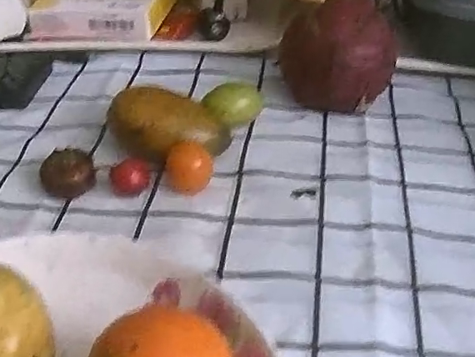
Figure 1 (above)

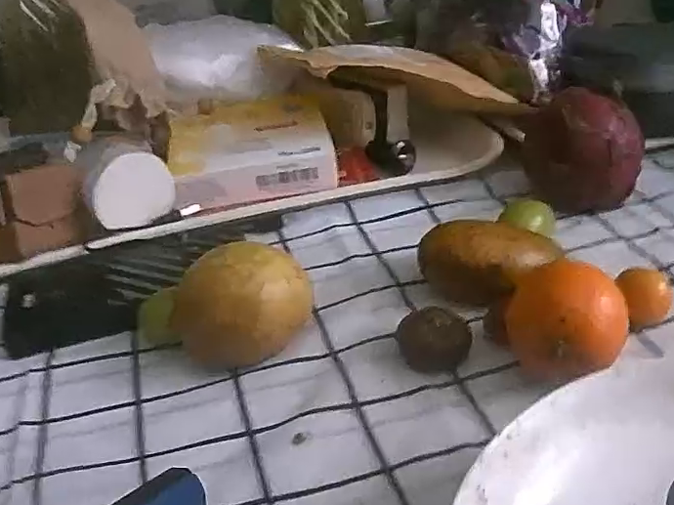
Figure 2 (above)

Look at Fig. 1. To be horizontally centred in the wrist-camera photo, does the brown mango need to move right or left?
Right

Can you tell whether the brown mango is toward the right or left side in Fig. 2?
Right

